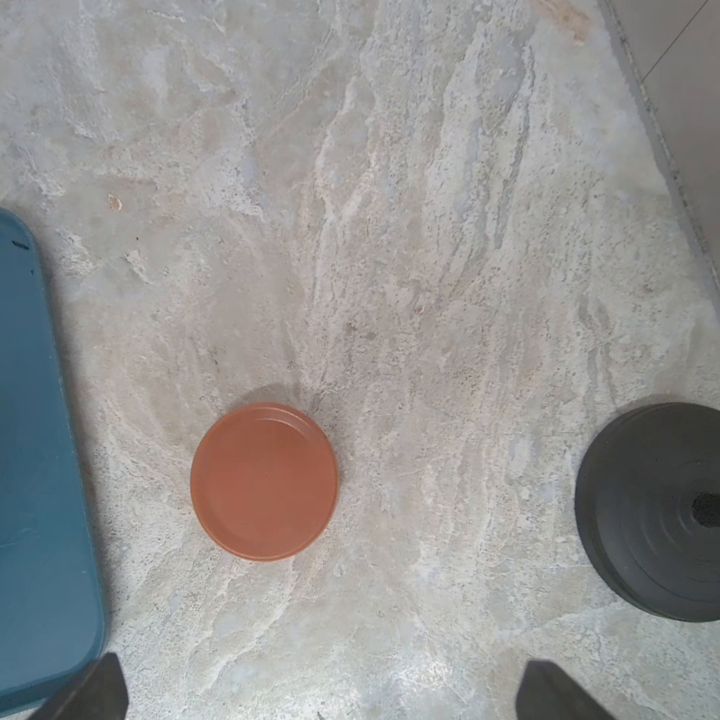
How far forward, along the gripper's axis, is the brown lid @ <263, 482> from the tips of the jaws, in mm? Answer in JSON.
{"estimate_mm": 146}
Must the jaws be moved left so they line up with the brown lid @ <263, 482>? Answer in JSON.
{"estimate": true}
